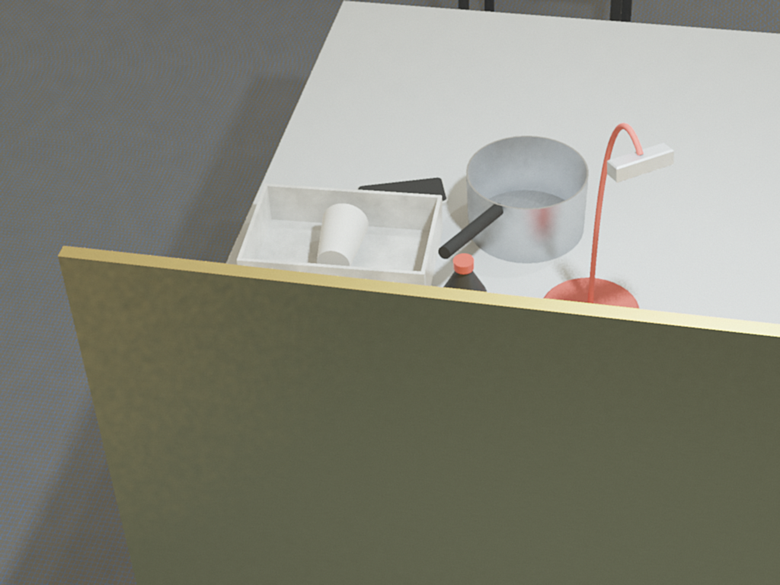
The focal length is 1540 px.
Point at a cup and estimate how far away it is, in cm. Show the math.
Position in the image: (341, 234)
Edge pixels: (320, 232), (363, 238)
Apparent span = sqrt((363 - 320)^2 + (238 - 232)^2) = 43 px
Physical span: about 7.0 cm
Distance = focal length * physical span / apparent span = 1540 * 7.0 / 43 = 250.7 cm
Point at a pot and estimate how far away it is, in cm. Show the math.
Position in the image: (524, 185)
Edge pixels: (467, 196), (586, 202)
Apparent span = sqrt((586 - 467)^2 + (202 - 196)^2) = 119 px
Physical span: about 19.3 cm
Distance = focal length * physical span / apparent span = 1540 * 19.3 / 119 = 249.8 cm
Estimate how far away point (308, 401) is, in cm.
195.9
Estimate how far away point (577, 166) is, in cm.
255.1
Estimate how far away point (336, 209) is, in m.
2.514
